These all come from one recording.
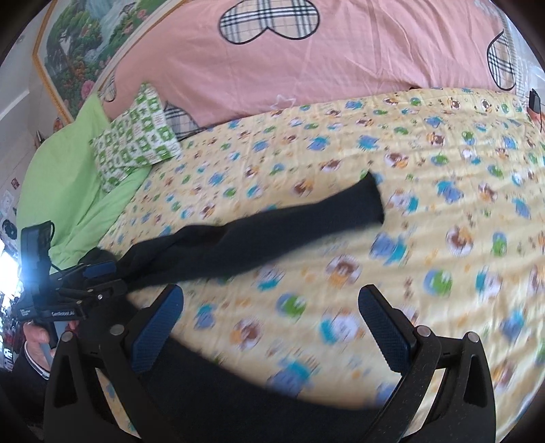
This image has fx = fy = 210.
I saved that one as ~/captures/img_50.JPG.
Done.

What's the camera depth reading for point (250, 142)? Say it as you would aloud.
forty centimetres
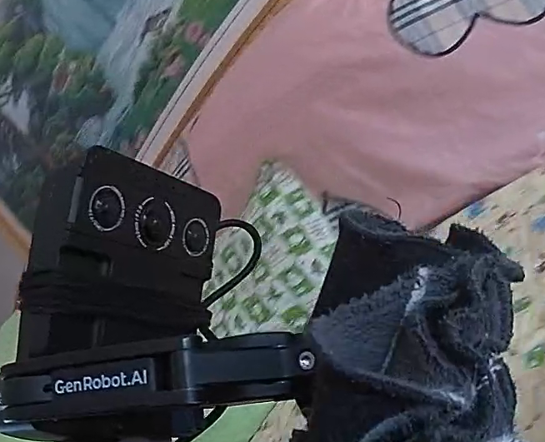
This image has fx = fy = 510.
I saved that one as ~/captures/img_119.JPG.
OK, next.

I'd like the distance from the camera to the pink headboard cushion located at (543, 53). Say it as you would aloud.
fifty-three centimetres
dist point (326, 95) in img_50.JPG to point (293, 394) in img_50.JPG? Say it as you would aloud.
fifty centimetres
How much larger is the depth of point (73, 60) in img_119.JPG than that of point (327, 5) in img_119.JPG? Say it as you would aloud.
fifty-five centimetres
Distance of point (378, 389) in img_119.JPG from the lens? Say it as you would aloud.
nine centimetres
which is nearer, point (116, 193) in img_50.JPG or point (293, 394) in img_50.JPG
point (293, 394) in img_50.JPG
